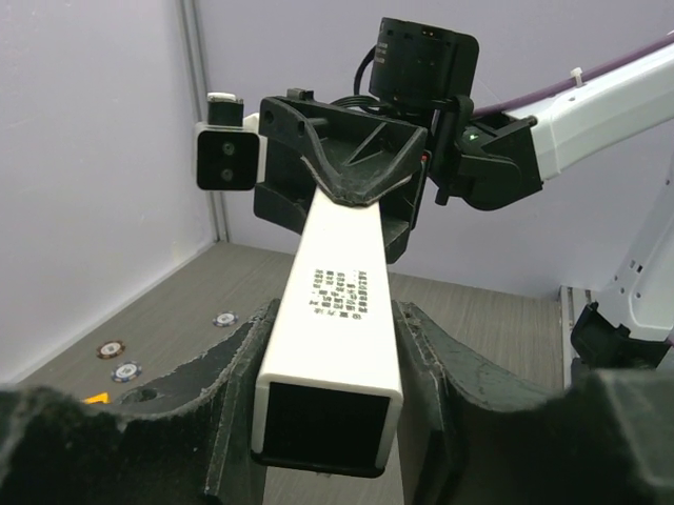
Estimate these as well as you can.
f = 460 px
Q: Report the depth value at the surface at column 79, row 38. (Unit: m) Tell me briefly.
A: Around 0.682 m.
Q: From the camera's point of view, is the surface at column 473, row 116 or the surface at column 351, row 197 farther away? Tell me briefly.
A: The more distant is the surface at column 473, row 116.
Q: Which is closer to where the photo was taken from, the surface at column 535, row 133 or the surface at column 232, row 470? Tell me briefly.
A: Looks like the surface at column 232, row 470.
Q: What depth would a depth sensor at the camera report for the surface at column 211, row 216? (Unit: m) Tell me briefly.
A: Estimated at 1.035 m.
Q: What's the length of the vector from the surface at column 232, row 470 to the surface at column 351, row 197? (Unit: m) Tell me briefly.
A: That's roughly 0.124 m.
